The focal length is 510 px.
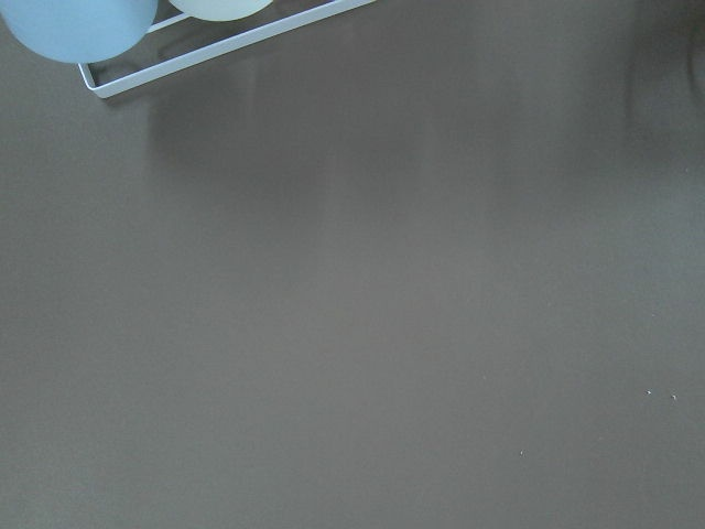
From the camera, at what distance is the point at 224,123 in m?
0.343

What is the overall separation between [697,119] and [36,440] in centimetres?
49.4

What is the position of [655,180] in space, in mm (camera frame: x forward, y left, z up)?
(352, -209, 60)

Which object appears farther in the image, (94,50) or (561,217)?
(561,217)

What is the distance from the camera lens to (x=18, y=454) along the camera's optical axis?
12.93 inches

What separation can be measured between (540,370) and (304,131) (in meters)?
0.225

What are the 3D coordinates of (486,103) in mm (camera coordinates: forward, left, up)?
(350, -91, 112)

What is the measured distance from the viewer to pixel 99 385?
0.332 meters

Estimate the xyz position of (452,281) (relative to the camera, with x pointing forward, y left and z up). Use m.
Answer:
(0.344, -0.067, -0.009)

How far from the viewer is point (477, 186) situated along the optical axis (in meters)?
0.348

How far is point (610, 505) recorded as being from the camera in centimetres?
34.1

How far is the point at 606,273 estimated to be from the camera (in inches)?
13.71

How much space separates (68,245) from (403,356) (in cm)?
23.2

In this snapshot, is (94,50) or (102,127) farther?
(102,127)

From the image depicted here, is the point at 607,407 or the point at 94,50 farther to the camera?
the point at 607,407

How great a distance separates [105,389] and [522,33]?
0.368m

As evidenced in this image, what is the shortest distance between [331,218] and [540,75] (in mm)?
175

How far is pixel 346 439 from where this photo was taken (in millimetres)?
337

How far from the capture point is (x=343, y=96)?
34.7 cm

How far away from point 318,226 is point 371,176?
1.93 inches

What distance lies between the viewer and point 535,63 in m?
0.353
